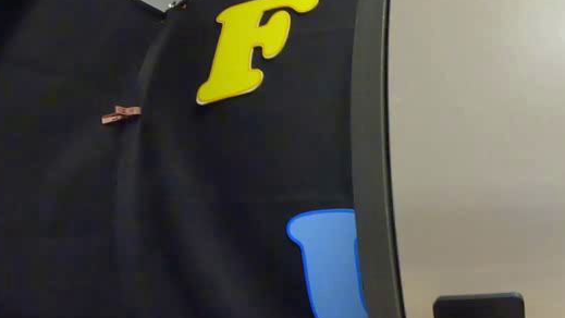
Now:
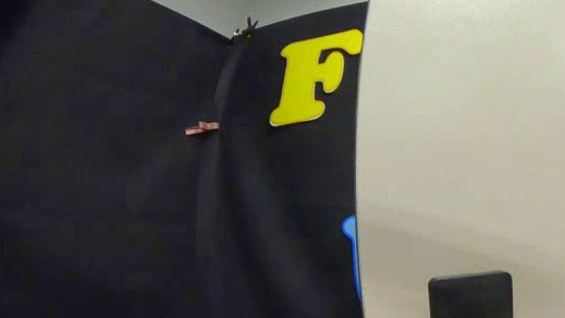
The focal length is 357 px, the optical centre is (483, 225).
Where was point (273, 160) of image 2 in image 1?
[200, 149]
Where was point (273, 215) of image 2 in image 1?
[202, 215]
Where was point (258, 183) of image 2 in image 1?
[183, 176]
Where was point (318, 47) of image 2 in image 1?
[261, 8]
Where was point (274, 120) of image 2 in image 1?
[202, 97]
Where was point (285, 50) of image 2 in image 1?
[222, 15]
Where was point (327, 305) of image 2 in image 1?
out of view
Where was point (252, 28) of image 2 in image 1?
out of view
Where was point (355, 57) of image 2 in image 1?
[308, 15]
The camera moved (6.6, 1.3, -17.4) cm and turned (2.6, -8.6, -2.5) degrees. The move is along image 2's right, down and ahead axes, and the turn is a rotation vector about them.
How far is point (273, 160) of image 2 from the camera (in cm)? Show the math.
Match in image 1: (200, 149)
Lens distortion: too large to triangulate
Depth by eye ~ 83.4 cm
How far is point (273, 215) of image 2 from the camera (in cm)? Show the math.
Match in image 1: (202, 215)
Lens distortion: too large to triangulate
Depth by eye ~ 81.4 cm
